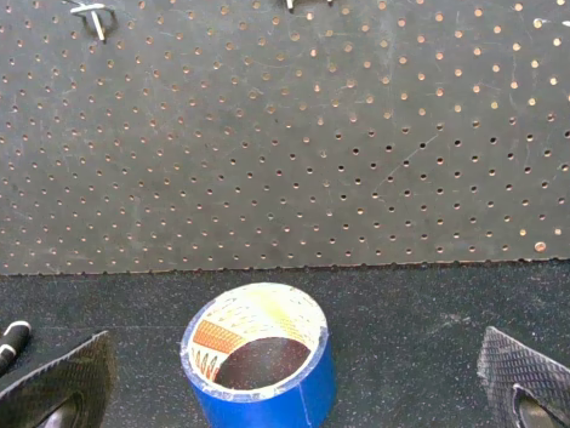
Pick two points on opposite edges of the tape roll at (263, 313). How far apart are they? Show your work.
Real span ≈ 9.0 cm
Edges: (181, 356), (330, 354)
Span in the image = √((330 - 181)² + (356 - 354)²) = 149 px
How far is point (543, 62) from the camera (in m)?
0.27
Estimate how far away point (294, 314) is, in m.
0.28
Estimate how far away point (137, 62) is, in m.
0.32
